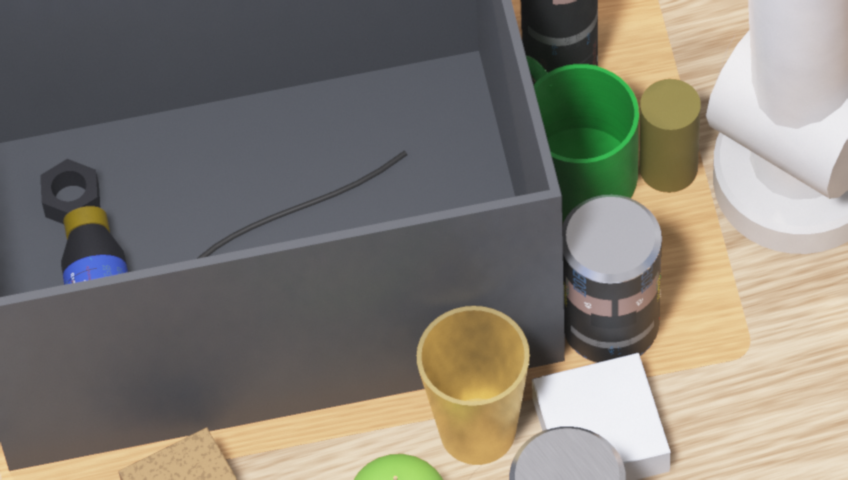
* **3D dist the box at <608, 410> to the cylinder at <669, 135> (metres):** 0.2
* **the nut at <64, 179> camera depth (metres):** 2.7
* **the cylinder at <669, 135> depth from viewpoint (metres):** 2.6
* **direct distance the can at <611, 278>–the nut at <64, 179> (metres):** 0.4
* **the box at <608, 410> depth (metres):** 2.6
